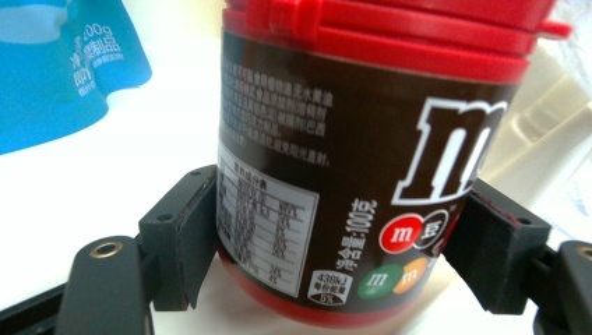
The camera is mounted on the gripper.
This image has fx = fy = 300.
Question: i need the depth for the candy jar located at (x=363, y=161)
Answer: Roughly 0.056 m.

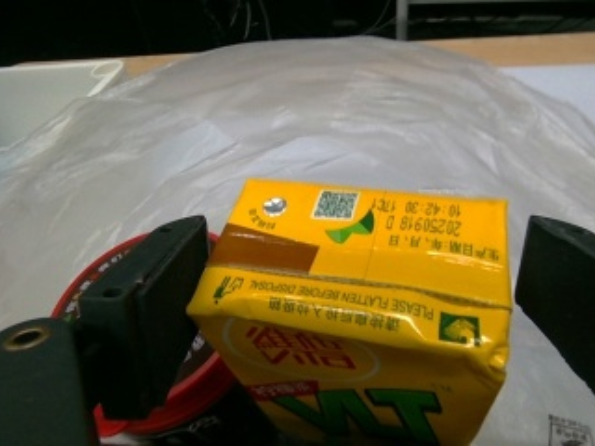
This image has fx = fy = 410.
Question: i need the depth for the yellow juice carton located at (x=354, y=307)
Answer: Roughly 0.069 m.

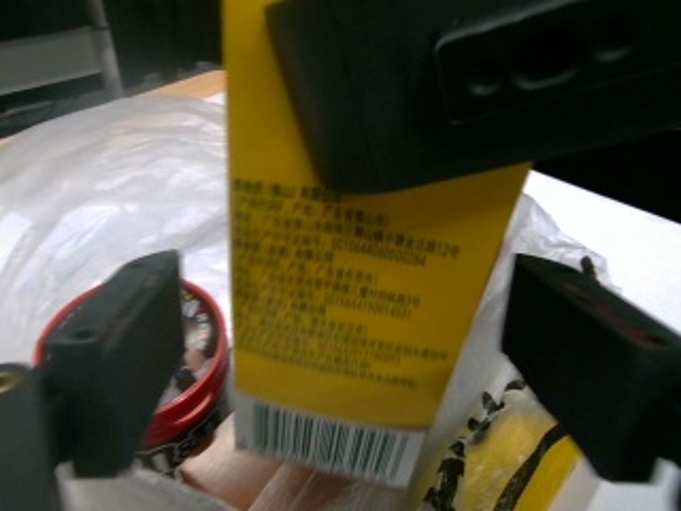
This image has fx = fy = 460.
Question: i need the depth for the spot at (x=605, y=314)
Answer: Roughly 0.079 m.

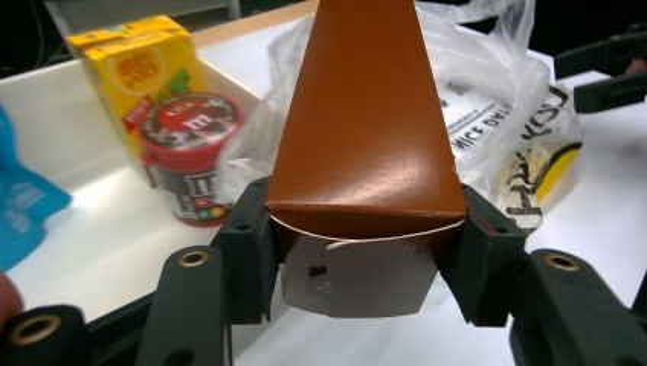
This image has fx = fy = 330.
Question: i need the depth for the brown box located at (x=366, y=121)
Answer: Roughly 0.113 m.

